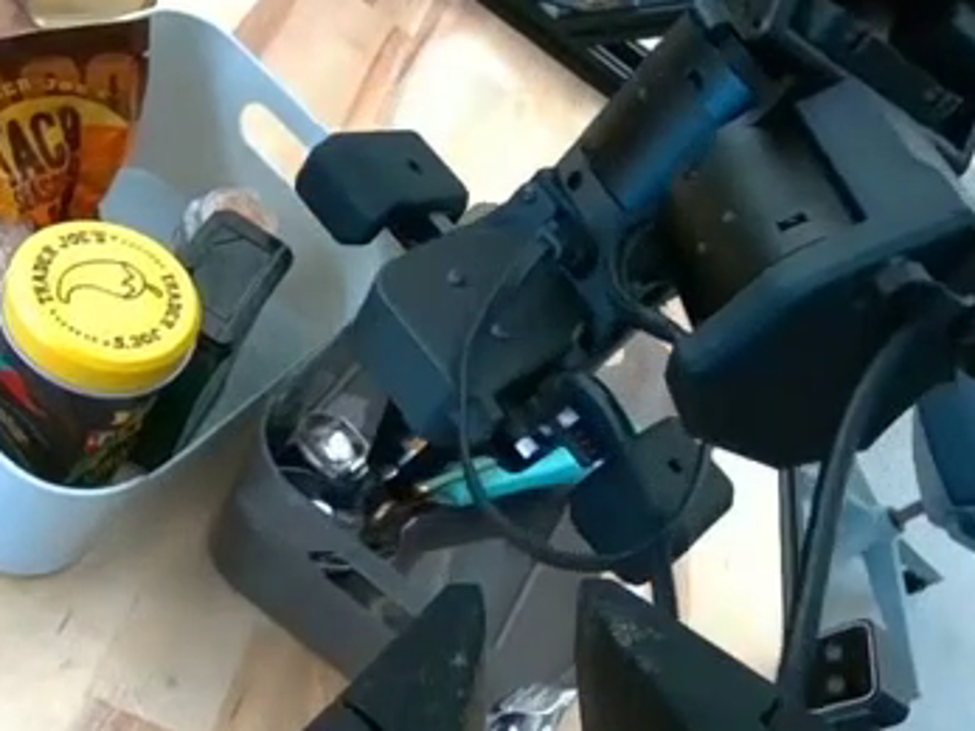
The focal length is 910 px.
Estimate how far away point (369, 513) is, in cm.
31.2
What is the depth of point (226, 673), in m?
0.31
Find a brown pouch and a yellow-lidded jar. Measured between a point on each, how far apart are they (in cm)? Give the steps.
Brown pouch: at (12, 111), depth ≈ 25.5 cm
Yellow-lidded jar: at (94, 338), depth ≈ 22.5 cm
Difference across the image ≈ 7.7 cm
Depth difference = 25.5 - 22.5 = 3.0 cm
Straight-line distance = √(difference across the image² + depth difference²) = √(7.7² + 3.0²) = 8.3 cm
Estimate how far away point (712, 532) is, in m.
0.50
